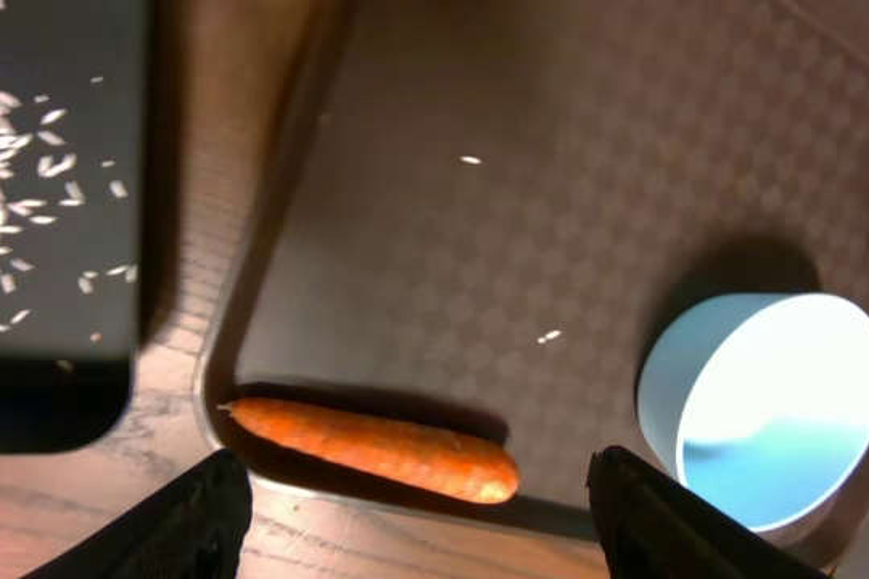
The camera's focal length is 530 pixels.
L/R offset from the fingertips to the black rectangular tray at (567, 166) ... 7 centimetres to the right.
up-down alignment to the black rectangular tray at (567, 166), tool frame ... 2 centimetres up.
the black rectangular tray at (567, 166) depth along approach from the fingertips ... 16 centimetres.
